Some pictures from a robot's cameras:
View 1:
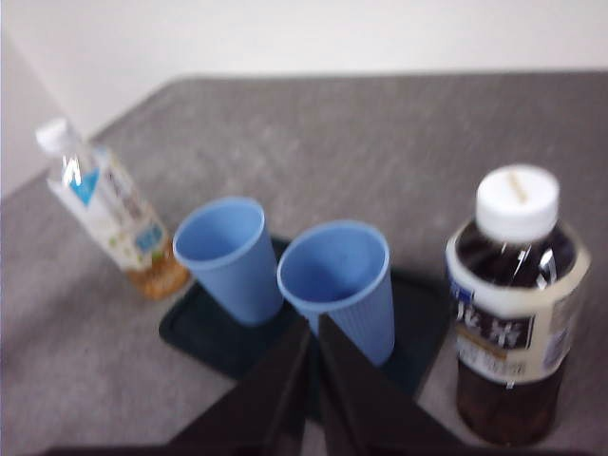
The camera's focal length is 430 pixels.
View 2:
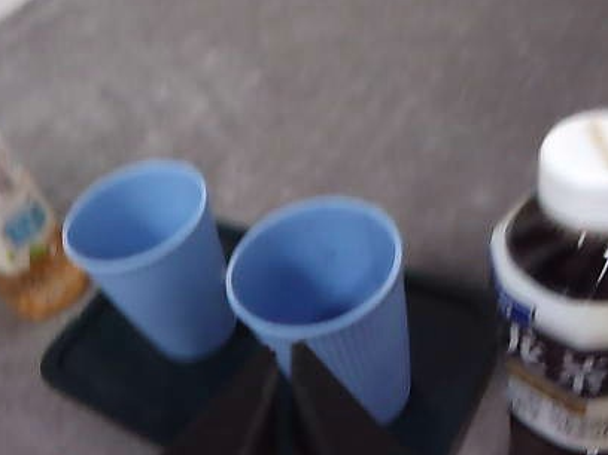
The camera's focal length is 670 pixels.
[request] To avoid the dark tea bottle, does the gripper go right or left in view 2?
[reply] Left.
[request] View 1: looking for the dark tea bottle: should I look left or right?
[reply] Right.
